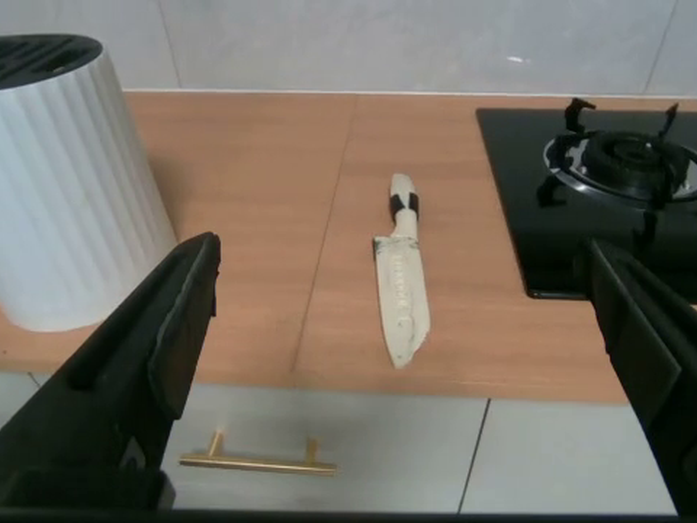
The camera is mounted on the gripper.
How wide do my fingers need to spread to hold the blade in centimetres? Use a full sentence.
The estimated width of the blade is 4.0 centimetres.
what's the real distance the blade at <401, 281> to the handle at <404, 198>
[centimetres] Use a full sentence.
The vector from the blade at <401, 281> to the handle at <404, 198> has a length of 11.9 centimetres.
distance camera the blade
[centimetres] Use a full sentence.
Measured from the camera, the blade is 41.8 centimetres away.
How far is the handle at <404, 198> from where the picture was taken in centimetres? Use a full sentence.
The range from the camera to the handle at <404, 198> is 50.2 centimetres.
